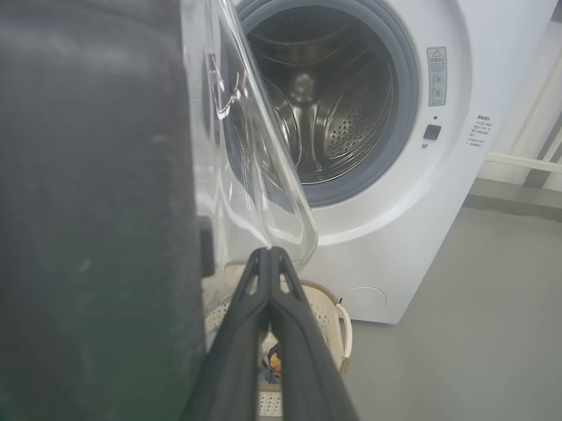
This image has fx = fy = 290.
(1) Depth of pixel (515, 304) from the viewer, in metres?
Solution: 0.811
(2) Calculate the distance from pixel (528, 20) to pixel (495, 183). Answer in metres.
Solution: 1.252
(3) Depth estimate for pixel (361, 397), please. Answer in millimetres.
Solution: 539
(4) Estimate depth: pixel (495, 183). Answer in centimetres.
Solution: 138.1
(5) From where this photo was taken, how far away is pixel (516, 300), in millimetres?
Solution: 823
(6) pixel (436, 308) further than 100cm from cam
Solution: No
